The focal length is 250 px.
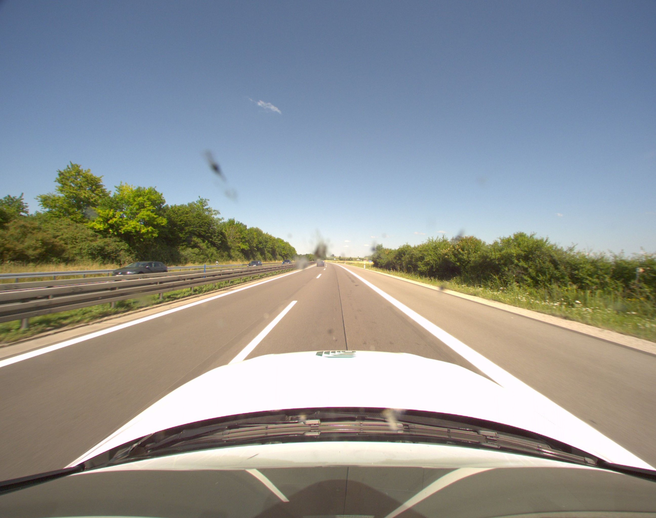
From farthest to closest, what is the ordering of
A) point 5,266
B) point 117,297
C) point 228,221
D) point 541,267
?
point 228,221 > point 5,266 > point 541,267 > point 117,297

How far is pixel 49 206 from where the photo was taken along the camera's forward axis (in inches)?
1065

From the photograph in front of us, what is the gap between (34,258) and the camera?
20110 mm

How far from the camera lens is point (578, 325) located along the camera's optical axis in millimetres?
5554

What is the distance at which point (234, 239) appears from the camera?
66326mm

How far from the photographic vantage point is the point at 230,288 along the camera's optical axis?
14.3 meters

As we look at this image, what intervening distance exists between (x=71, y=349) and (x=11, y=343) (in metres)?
1.57

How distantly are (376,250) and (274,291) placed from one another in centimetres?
3314

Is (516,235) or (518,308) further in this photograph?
(516,235)

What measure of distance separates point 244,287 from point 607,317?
47.0ft

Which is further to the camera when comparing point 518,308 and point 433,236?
point 433,236

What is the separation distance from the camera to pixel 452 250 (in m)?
17.0

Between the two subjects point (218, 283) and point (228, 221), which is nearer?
point (218, 283)

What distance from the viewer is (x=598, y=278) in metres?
8.62

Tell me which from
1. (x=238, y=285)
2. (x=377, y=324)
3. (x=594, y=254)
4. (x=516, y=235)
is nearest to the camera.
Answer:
(x=377, y=324)

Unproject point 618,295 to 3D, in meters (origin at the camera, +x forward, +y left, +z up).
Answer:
(7.94, -9.23, -1.22)

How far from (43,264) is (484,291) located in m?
33.3

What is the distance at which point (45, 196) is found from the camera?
26341mm

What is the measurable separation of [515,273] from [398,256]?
19278 mm

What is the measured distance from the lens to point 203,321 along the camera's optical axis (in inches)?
246

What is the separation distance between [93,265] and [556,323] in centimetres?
3470

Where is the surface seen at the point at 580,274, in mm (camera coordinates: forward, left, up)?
(9027, -9134, -626)

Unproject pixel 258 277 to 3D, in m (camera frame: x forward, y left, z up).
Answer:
(20.65, 6.26, -1.62)
